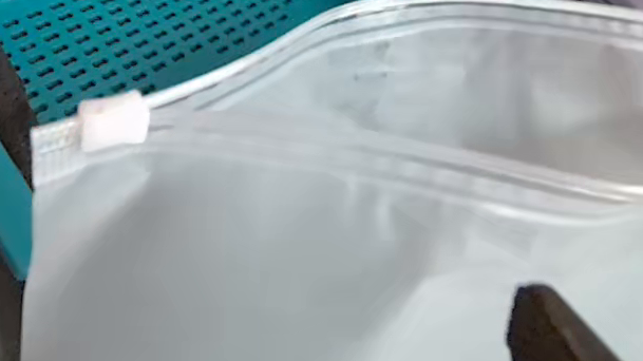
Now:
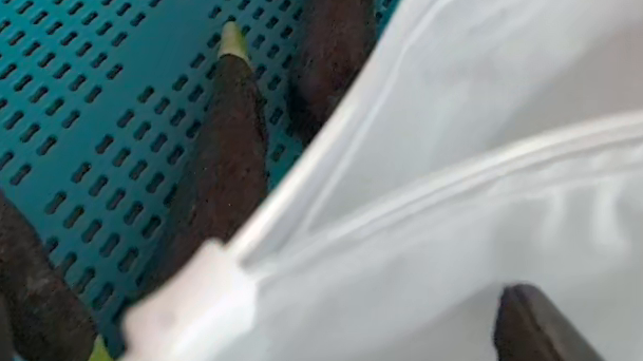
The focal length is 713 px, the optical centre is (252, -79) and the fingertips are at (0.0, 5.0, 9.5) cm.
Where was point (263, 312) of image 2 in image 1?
[151, 143]
